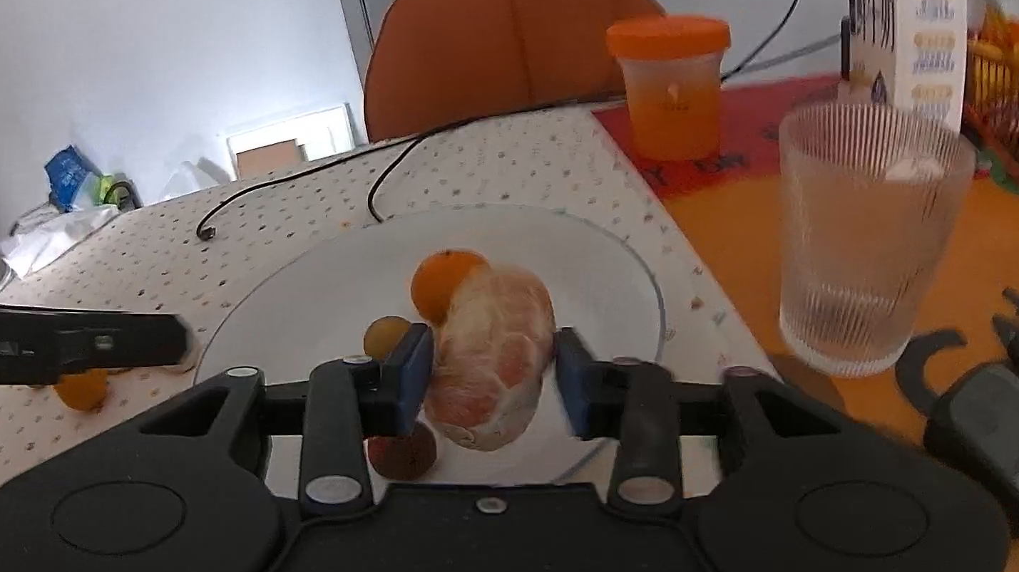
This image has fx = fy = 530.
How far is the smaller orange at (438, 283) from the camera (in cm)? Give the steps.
True size ~ 3.9 cm
Edges: (417, 311), (466, 250)
Size in pixels = sqrt((466 - 417)**2 + (311 - 250)**2) = 78 px
Distance = focal length * true size / size in pixels = 530 * 3.9 / 78 = 26.5 cm
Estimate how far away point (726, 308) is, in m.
0.23
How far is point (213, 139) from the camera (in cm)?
171.6
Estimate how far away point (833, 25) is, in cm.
69.5
